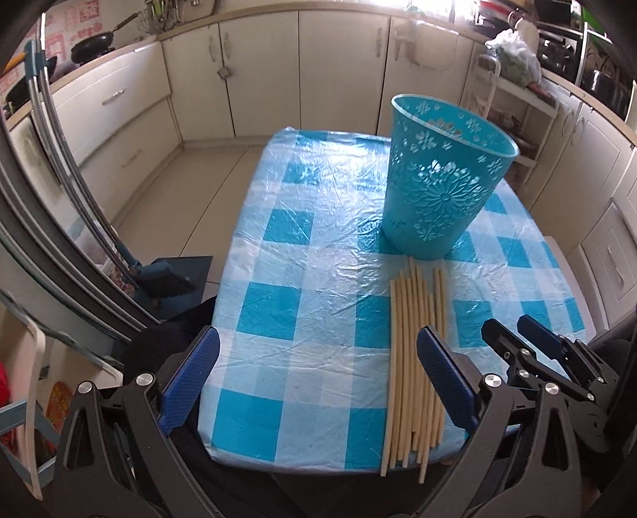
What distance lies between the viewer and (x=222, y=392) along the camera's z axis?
0.177 meters

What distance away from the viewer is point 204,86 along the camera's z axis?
0.900 m

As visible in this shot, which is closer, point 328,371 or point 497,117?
point 328,371

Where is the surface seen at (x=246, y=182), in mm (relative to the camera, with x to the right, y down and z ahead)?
(-314, -339, 1024)

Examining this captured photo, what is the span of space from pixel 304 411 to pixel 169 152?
1450 millimetres

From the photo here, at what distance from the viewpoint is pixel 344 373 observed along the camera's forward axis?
194mm

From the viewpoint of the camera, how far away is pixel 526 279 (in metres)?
0.248

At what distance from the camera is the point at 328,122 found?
1041 millimetres

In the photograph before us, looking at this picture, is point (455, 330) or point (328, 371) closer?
point (328, 371)

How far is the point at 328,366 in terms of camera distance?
0.198m

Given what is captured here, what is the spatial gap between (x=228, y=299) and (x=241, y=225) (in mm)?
102

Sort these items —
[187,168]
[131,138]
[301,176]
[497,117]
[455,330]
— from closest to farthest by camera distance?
[455,330], [301,176], [497,117], [131,138], [187,168]

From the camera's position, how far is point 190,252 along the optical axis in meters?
0.808

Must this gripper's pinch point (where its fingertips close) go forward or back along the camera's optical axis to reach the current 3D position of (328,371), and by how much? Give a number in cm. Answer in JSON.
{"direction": "forward", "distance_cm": 6.5}

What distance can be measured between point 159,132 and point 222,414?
135.8 centimetres

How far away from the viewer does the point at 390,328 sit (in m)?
0.221

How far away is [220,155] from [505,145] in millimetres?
1308

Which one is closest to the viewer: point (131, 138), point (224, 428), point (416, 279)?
point (224, 428)

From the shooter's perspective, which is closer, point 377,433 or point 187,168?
point 377,433

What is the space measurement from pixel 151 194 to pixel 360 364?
1274 millimetres

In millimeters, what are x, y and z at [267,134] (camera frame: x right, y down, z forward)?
(-254, -646, 1136)

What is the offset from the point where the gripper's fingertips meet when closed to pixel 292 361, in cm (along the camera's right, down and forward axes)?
(-2.1, 5.5, 7.0)

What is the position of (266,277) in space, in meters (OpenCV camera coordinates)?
(-0.053, 0.019, 0.253)

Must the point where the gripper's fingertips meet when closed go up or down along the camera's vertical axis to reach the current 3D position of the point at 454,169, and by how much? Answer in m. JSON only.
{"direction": "up", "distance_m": 0.106}

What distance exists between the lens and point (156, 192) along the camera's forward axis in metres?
1.021

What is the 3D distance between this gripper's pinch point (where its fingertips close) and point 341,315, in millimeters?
104

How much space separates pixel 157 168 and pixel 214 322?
1.273 m
